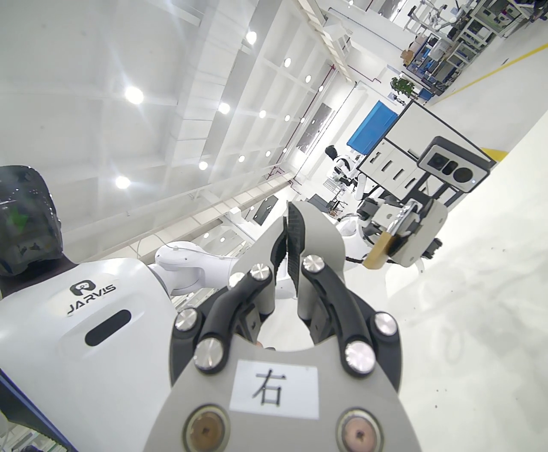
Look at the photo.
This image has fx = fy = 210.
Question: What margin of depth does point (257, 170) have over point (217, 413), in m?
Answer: 5.98 meters, approximately.

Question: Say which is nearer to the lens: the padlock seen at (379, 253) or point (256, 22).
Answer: The padlock seen at (379, 253) is closest.

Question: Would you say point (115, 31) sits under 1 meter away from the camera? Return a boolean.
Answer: false

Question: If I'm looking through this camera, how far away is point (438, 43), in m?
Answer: Estimated at 3.87 meters.

